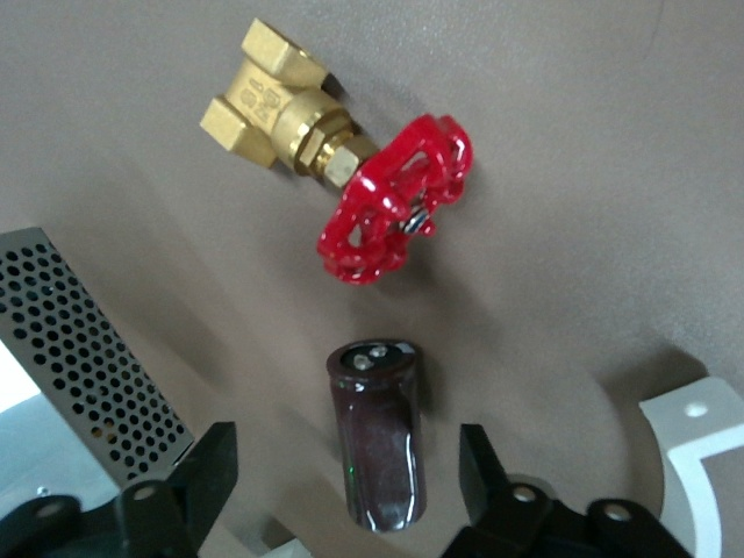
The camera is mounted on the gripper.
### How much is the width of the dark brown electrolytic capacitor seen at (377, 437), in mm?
About 27 mm

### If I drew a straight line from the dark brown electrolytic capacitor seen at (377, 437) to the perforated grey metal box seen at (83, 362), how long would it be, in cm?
About 11.3 cm

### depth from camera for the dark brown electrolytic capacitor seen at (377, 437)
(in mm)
About 143 mm

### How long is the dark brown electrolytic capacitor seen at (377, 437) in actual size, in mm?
About 65 mm

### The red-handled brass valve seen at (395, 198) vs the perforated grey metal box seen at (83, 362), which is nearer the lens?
The red-handled brass valve

